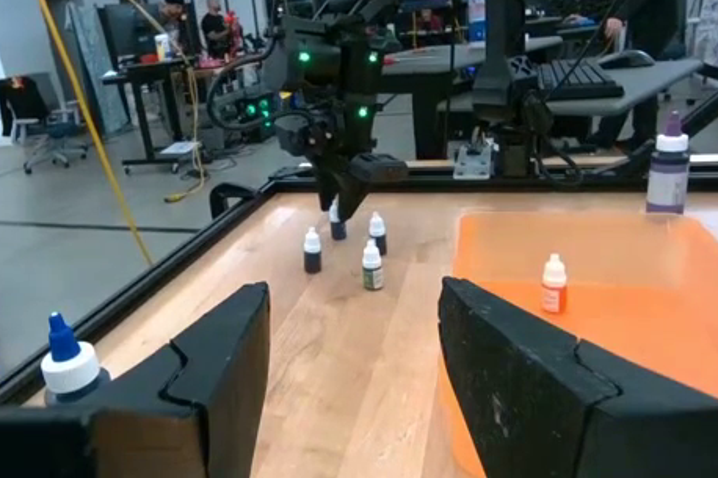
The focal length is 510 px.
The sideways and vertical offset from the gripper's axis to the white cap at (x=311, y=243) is 0.1 in left and 6.7 in down.
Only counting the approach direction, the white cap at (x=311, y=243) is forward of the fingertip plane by 15.7 in.
